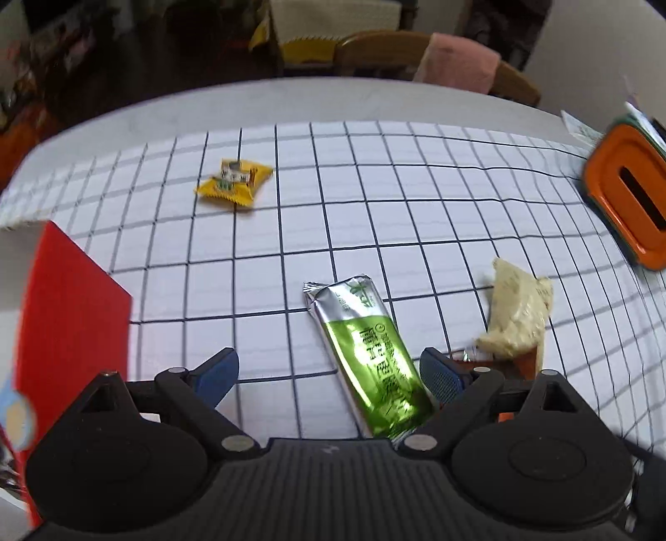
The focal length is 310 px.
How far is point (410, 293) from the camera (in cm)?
23.1
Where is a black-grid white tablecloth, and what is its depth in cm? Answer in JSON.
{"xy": [416, 217], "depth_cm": 26.5}
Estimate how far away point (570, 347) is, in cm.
21.8
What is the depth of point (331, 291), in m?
0.206
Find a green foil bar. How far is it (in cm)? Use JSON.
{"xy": [366, 358], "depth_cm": 18.7}
